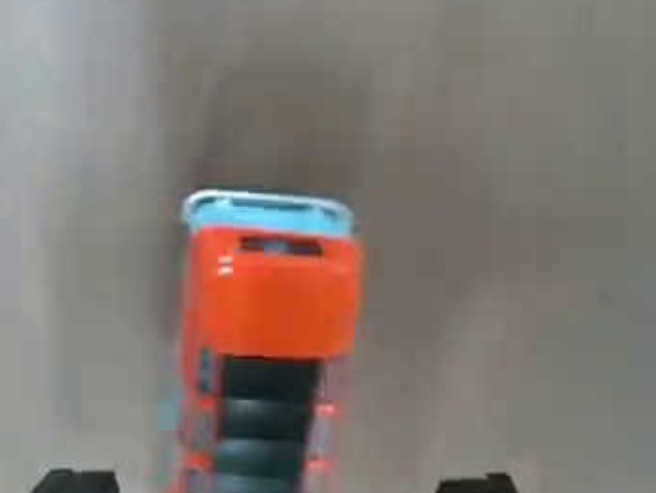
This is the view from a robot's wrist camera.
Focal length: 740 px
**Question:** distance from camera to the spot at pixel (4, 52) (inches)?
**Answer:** 8.1 in

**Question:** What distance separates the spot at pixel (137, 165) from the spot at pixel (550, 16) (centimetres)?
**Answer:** 13.6 cm

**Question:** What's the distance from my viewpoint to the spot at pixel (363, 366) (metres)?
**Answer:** 0.253 m

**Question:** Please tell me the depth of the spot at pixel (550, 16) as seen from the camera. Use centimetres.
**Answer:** 23.0 cm

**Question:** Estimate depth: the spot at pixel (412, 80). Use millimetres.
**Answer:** 228 mm

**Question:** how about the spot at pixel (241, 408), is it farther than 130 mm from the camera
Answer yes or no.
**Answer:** Yes

